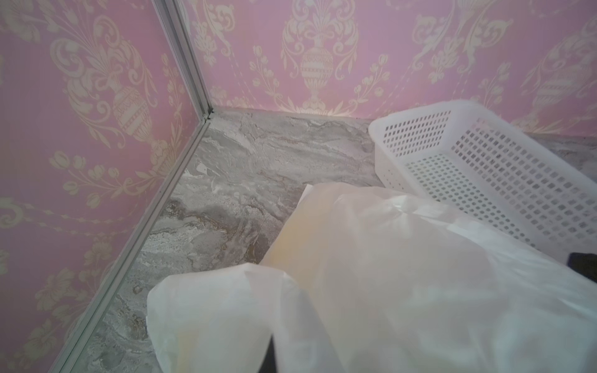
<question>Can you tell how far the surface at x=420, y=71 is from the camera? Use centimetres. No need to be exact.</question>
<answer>Roughly 49 centimetres from the viewpoint.</answer>
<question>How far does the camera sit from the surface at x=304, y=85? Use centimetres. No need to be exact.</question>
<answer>Depth: 56 centimetres.</answer>
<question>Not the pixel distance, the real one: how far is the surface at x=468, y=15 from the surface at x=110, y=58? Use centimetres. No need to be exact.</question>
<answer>Estimated: 66 centimetres.</answer>
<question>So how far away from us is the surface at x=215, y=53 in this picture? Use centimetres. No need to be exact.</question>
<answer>52 centimetres from the camera.</answer>
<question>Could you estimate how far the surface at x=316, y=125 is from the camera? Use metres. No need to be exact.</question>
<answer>The depth is 0.56 metres.</answer>
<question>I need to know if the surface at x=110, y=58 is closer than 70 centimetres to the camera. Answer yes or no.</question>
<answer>yes</answer>
